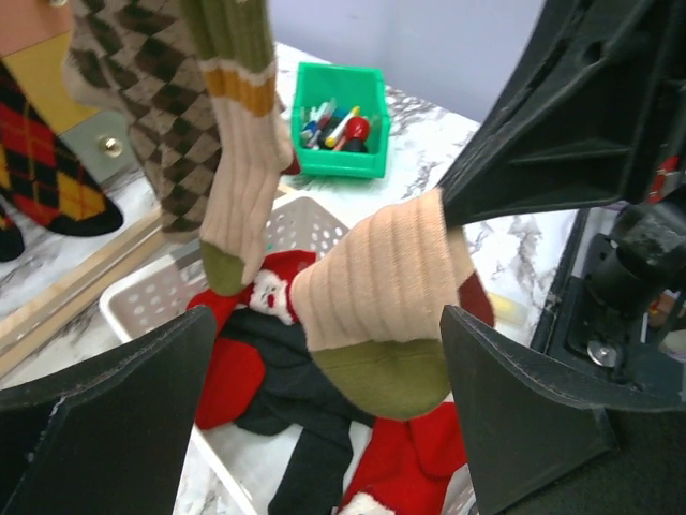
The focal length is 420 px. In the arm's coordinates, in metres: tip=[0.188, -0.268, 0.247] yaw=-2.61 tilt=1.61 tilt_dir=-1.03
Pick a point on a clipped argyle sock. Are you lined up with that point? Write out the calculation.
Clipped argyle sock: at (370, 303)
Where the gripper would land, going straight down: (307, 484)
Offset right in the image ~ 0.019 m
Offset up in the image ~ 0.020 m
Image right, in the arm's axes = (cos(yaw), sin(yaw)) = (cos(-2.61), sin(-2.61)) = (-0.862, -0.507)
Image up, in the arm's axes = (-sin(yaw), cos(yaw)) = (0.507, -0.862)
Move = offset right * image right + offset up * image up = 0.019 * (-0.862, -0.507) + 0.020 * (0.507, -0.862) = (-0.006, -0.027) m
New position = tip + move = (0.188, -0.268) + (-0.006, -0.027) = (0.182, -0.295) m
Length of the move = sqrt((-0.006)**2 + (-0.027)**2) = 0.028 m
Lined up (within 0.02 m)? 0.028 >= 0.02, so no
